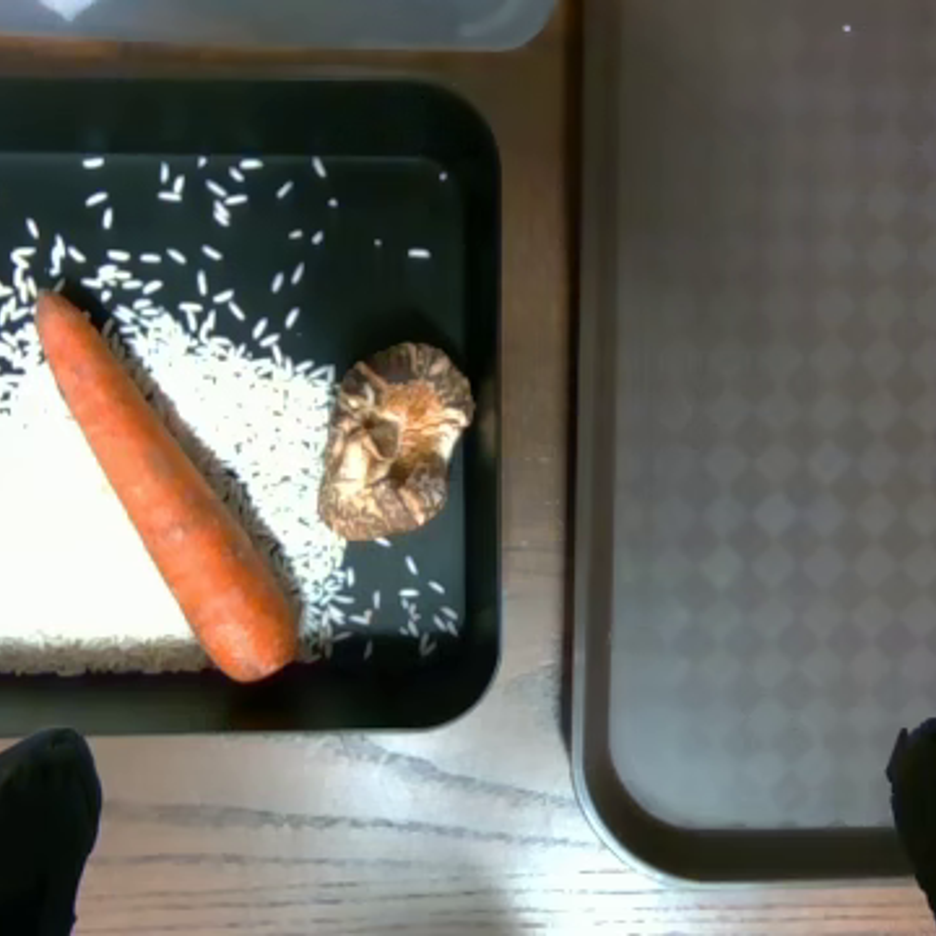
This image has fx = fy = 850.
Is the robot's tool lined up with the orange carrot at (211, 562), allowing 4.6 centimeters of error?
No.
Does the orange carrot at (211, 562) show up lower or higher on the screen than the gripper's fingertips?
In the image, the orange carrot at (211, 562) appears higher than the gripper's fingertips.
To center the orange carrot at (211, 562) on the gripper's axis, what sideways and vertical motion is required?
Go 85 millimeters left and 65 millimeters down.
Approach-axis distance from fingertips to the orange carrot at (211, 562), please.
Estimated 144 millimeters.
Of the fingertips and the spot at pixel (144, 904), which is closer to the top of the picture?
The fingertips are nearer the top of the picture than the spot at pixel (144, 904).
